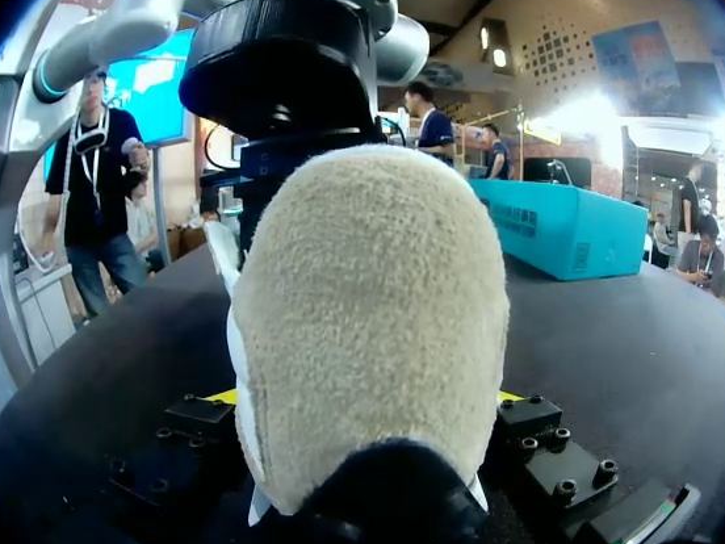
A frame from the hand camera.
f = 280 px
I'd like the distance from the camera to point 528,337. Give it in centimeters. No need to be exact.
Roughly 21 centimeters from the viewpoint.
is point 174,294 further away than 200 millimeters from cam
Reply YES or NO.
YES.
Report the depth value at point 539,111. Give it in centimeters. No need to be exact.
The camera is 434 centimeters from point 539,111.
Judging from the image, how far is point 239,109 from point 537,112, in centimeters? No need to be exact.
I'd say 671 centimeters.
